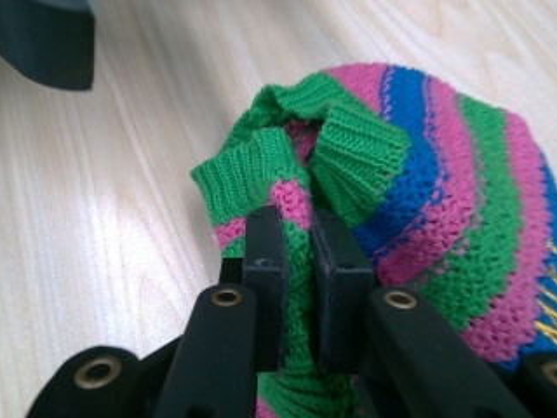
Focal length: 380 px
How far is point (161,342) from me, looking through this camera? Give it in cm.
14.0 centimetres
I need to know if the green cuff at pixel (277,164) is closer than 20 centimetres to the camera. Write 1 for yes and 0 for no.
1
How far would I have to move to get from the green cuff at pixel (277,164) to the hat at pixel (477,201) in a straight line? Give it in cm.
4.4 centimetres
